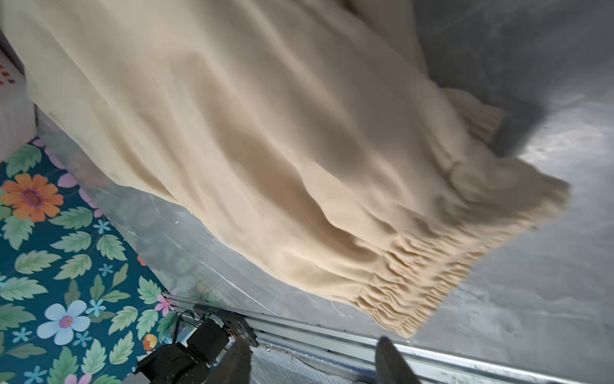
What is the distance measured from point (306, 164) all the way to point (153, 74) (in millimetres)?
126

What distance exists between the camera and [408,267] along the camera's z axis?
131mm

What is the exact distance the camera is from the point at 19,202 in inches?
22.93

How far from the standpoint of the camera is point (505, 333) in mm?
171

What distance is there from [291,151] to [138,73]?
13.5 centimetres

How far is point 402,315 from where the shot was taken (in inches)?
6.04

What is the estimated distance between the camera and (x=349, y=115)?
0.093 m

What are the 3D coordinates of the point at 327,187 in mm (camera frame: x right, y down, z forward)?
(9, -2, 109)

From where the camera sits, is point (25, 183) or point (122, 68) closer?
point (122, 68)

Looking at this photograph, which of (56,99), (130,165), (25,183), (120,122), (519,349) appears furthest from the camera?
(25,183)

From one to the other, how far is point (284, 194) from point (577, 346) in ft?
0.623

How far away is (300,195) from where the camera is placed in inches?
5.49

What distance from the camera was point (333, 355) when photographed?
12.84 inches

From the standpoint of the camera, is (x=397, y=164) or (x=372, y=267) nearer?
(x=397, y=164)

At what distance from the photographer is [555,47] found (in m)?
0.094

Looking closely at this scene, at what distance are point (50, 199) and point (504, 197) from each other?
85.0 cm

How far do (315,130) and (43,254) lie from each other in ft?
2.604

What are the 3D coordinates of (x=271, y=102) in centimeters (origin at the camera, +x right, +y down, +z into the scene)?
(-1.3, -3.1, 9.9)

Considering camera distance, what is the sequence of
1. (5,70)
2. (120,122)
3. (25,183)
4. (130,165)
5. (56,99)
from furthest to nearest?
(25,183) > (5,70) > (56,99) > (130,165) > (120,122)

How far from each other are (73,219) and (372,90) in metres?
0.809

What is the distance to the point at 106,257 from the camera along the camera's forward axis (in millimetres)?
669

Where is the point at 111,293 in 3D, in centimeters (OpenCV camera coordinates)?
(-49.7, 24.4, 66.5)

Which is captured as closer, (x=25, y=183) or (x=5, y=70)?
(x=5, y=70)
